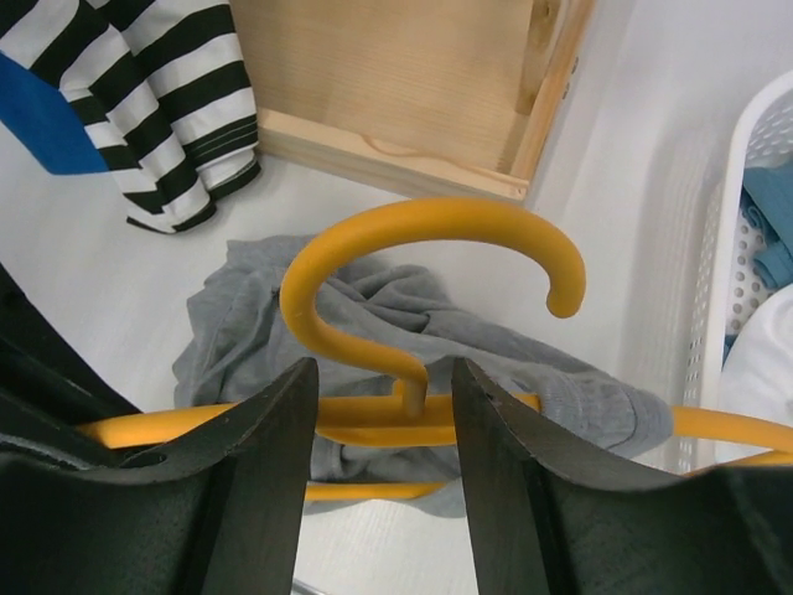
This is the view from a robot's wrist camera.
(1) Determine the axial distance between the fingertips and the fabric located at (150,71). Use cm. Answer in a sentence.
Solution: The fingertips would draw even with the fabric located at (150,71) after a forward move of 29 cm.
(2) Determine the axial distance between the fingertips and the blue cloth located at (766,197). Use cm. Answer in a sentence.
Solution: The fingertips would draw even with the blue cloth located at (766,197) after a forward move of 18 cm.
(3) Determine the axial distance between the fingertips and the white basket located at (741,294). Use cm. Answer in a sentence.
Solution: The fingertips would draw even with the white basket located at (741,294) after a forward move of 14 cm.
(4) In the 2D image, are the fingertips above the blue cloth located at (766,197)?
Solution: No.
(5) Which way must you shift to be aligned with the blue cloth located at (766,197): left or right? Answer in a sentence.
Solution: Relative to my fingers, the blue cloth located at (766,197) is on my right.
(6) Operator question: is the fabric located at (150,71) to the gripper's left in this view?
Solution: Yes
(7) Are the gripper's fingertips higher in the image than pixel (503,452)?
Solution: Yes.
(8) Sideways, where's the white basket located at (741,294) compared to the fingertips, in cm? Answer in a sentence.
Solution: In the left-right direction, the white basket located at (741,294) is displaced from the claw by 25 cm to the right.
